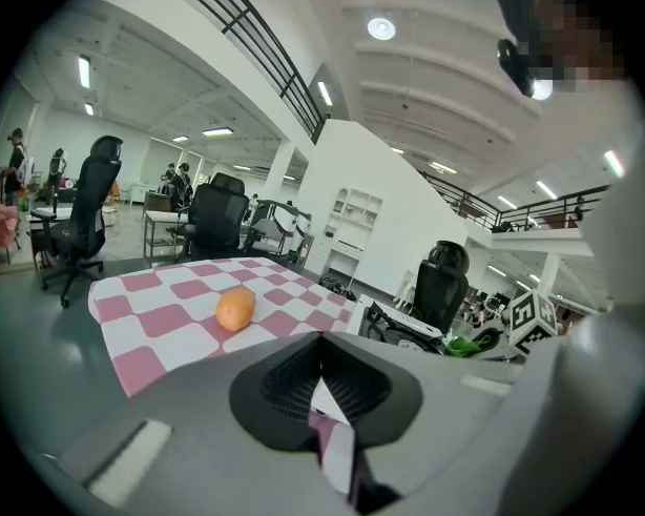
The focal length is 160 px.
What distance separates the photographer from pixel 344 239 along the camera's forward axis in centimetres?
342.1

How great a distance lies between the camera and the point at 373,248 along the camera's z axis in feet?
10.723

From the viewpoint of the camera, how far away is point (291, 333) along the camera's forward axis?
0.306m

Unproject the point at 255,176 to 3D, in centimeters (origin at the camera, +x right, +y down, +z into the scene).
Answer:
(-243.2, -300.1, 514.5)

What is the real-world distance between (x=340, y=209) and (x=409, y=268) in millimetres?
1937

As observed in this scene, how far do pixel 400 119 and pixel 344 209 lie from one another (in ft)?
17.378

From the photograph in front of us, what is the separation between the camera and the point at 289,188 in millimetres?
5413

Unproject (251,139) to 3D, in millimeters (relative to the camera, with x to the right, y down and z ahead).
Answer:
(-1873, -3155, 3393)

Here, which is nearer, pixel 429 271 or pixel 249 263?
pixel 249 263

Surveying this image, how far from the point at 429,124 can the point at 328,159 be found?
468.5cm

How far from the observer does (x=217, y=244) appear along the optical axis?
138.6cm

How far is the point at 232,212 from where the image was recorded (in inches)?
56.13

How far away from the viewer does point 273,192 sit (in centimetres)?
292.8

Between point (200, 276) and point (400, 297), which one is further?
point (400, 297)

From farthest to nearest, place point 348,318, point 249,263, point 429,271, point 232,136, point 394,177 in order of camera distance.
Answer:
point 232,136 → point 394,177 → point 429,271 → point 249,263 → point 348,318

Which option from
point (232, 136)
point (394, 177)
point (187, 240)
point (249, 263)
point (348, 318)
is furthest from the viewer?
point (232, 136)

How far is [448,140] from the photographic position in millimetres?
4296

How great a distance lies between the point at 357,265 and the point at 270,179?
253.7 centimetres

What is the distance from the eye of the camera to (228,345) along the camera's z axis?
0.216 m

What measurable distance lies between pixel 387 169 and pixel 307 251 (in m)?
2.454

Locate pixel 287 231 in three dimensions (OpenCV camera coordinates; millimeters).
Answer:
(-589, -441, 2589)

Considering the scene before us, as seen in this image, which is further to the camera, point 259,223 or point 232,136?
point 232,136

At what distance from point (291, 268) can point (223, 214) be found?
174.8 centimetres
